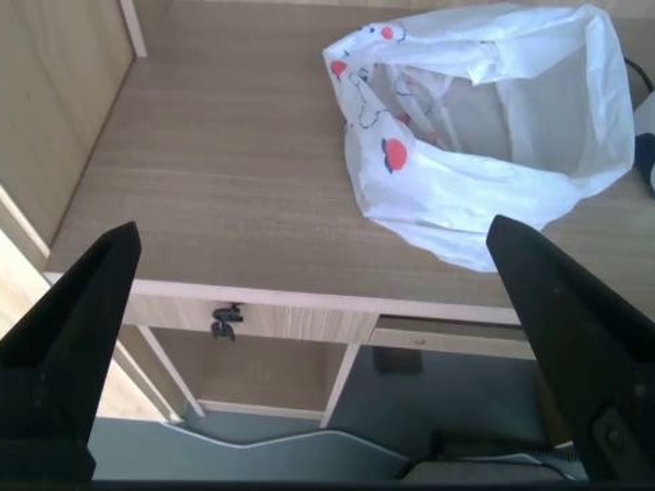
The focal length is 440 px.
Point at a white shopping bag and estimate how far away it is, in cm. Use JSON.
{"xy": [489, 130], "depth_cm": 49.6}
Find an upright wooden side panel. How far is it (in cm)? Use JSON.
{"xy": [12, 94], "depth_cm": 35.1}
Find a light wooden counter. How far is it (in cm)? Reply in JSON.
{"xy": [229, 177], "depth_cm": 46.6}
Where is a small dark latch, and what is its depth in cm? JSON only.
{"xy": [227, 323], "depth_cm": 46.4}
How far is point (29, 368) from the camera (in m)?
0.079
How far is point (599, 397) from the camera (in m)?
0.082
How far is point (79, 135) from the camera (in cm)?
45.8
